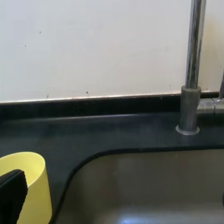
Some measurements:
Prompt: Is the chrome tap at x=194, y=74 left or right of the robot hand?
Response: right

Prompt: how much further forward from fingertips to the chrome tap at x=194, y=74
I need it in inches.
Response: 11.6

